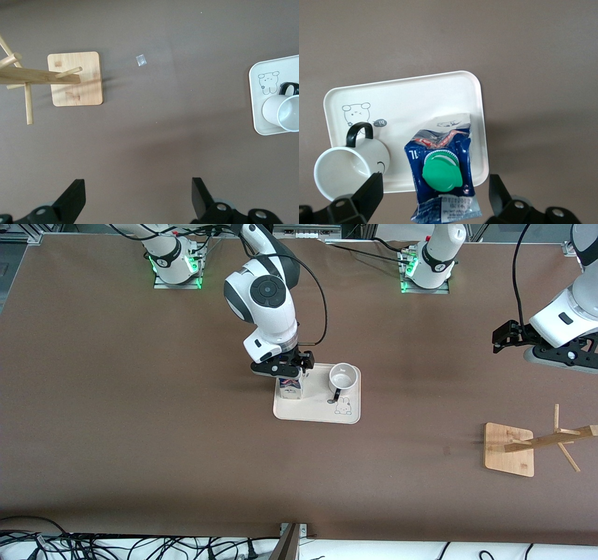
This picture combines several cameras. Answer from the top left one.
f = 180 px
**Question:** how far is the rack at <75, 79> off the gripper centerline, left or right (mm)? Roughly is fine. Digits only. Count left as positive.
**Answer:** 211

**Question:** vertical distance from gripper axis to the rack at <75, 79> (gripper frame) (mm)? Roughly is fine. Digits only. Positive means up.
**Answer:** 131

